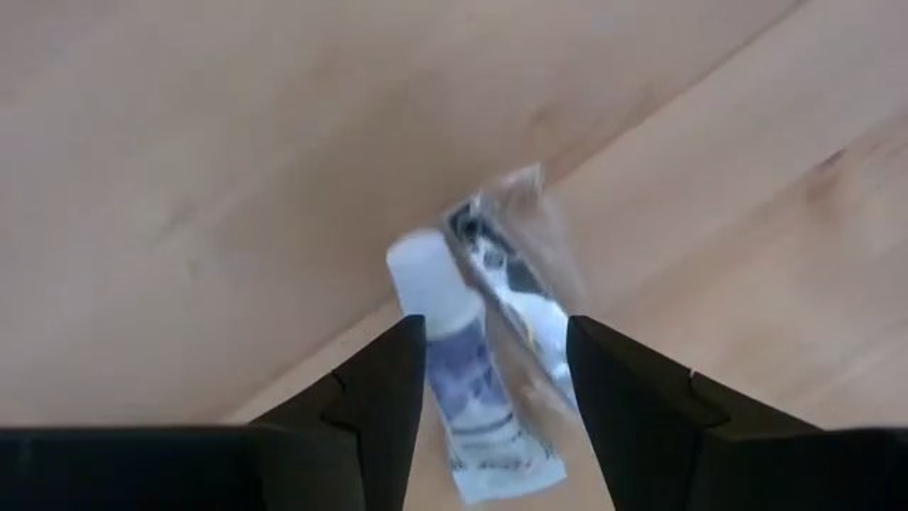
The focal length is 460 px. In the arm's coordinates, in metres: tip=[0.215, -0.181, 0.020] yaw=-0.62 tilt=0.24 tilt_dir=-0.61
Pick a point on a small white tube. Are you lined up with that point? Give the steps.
Small white tube: pixel (457, 372)
Spot straight below the gripper: (481, 311)
Error right in the image ≈ -0.007 m
Error up in the image ≈ -0.017 m
Image right, in the arm's axes = (cos(yaw), sin(yaw)) = (cos(-0.62), sin(-0.62)) = (0.814, -0.581)
Image up, in the arm's axes = (-sin(yaw), cos(yaw)) = (0.581, 0.814)
Move = error right × image right + error up × image up = -0.007 × (0.814, -0.581) + (-0.017) × (0.581, 0.814) = (-0.016, -0.010) m
New position = tip + move = (0.215, -0.181) + (-0.016, -0.010) = (0.199, -0.191) m
Distance to move = √((-0.016)² + (-0.010)²) = 0.019 m
Lined up (within 0.02 m)? 0.019 < 0.02, so yes
